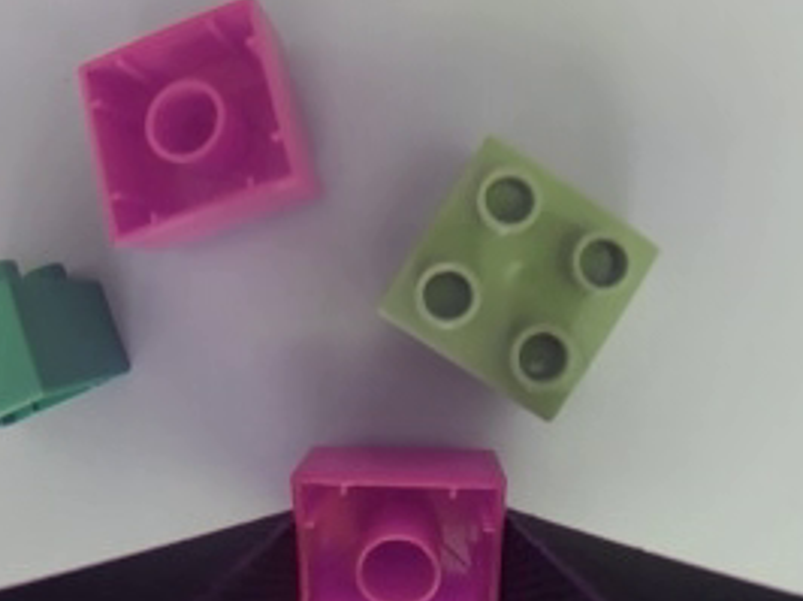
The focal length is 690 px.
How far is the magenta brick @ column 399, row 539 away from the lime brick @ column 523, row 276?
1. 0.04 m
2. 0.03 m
1

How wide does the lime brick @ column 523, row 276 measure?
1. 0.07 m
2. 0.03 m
2

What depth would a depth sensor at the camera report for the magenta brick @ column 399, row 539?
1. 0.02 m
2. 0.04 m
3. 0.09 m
3

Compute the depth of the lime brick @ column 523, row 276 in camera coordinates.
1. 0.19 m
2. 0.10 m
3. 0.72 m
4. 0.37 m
2

